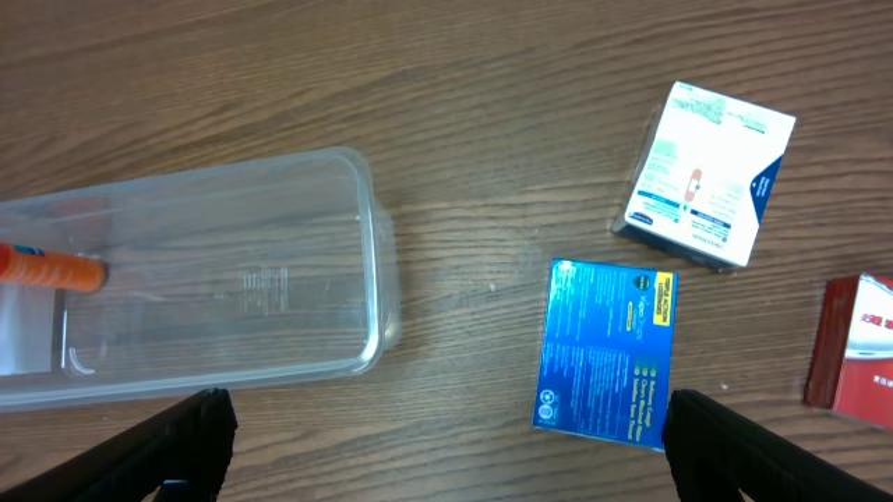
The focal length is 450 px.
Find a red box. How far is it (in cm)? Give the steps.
Pixel: (851, 371)
Edges: (848, 278), (848, 416)
Size in the image = 416 - 278 = 138 px
Real size: about 8.5 cm
Distance from the camera = focal length * real size / size in the image = 450 * 8.5 / 138 = 27.7 cm
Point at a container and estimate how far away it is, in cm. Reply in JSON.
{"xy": [246, 300], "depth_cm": 36.7}
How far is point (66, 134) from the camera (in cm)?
42.5
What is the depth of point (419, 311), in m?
0.344
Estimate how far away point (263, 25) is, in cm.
41.4
